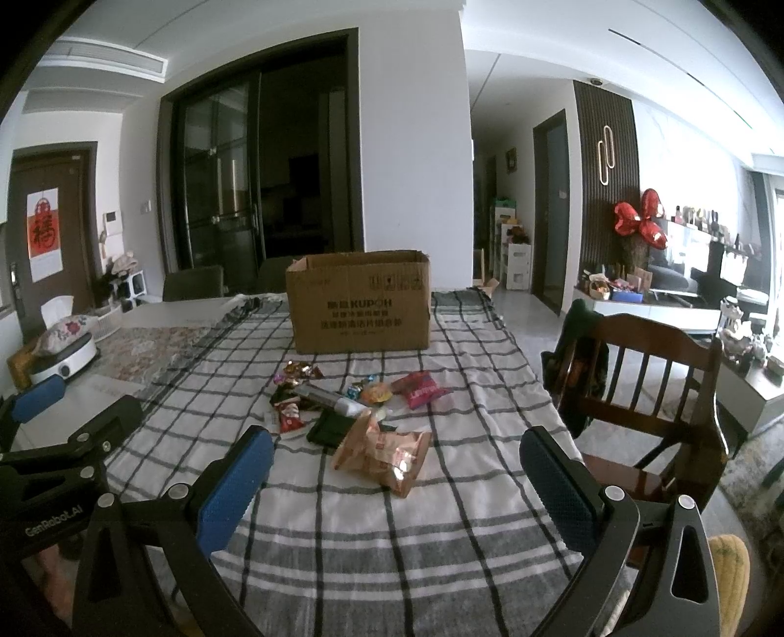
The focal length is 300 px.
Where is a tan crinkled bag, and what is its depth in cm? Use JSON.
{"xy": [385, 450], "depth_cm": 25.5}
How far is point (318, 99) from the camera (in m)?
1.421
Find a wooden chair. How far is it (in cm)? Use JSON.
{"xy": [653, 335], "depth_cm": 42.5}
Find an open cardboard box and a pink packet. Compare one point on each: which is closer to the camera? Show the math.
Open cardboard box: pixel (360, 306), depth ≈ 47.9 cm
Pink packet: pixel (421, 389), depth ≈ 36.8 cm
Depths: 36.8 < 47.9
Answer: pink packet
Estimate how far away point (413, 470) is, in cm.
25.4
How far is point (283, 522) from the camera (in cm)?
21.3
